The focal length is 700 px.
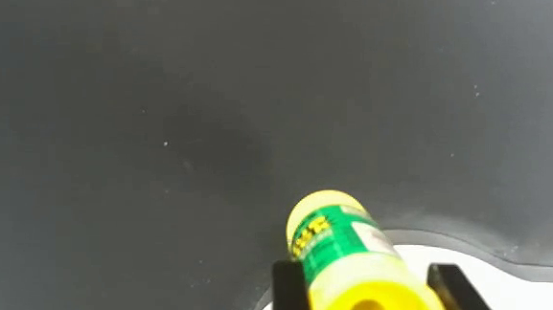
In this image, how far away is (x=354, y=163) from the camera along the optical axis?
0.981ft

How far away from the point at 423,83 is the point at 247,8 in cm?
7.6

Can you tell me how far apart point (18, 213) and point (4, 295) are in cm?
4.2

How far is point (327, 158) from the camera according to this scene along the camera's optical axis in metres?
0.299

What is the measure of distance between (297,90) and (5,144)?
128 millimetres

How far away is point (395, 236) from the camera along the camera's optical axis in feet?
0.993

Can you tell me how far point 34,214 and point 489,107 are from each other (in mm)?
200

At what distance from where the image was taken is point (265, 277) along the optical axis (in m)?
0.313

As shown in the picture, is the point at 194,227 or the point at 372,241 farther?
the point at 194,227

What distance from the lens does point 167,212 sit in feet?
1.008

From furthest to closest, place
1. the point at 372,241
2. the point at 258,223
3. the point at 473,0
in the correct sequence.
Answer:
1. the point at 258,223
2. the point at 473,0
3. the point at 372,241

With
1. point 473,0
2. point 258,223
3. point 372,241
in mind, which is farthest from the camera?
point 258,223

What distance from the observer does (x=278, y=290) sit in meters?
0.151

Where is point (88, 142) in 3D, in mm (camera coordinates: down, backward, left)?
(-5, -300, 81)

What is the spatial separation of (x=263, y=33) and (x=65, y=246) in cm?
13.0

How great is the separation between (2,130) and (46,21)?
0.051 m

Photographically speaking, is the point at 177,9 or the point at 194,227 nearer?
the point at 177,9

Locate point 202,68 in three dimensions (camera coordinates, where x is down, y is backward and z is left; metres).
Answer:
(-0.035, -0.291, 0.030)

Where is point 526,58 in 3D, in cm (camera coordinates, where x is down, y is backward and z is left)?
(-3.7, -28.6, -9.7)

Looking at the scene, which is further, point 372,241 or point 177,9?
point 177,9

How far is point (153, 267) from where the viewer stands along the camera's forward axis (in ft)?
1.029

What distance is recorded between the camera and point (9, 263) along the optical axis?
31.6cm

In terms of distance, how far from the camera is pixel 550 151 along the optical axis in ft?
0.968
